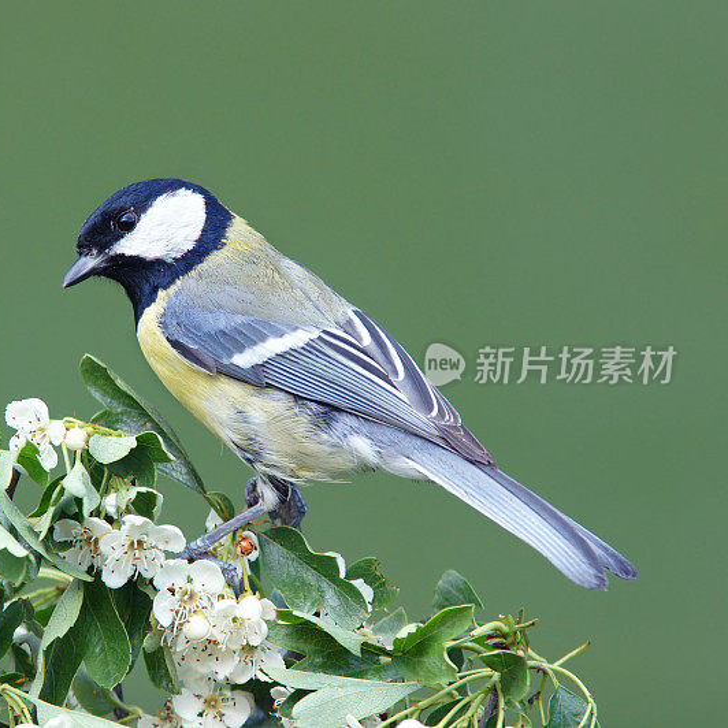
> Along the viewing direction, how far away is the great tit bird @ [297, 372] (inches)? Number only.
13.4
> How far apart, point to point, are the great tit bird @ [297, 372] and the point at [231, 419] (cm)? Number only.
1.8
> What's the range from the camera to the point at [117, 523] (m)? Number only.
0.261
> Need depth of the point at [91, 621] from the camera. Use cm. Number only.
26.0
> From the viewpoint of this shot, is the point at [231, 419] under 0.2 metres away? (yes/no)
no
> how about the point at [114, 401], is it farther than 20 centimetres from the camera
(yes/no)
yes
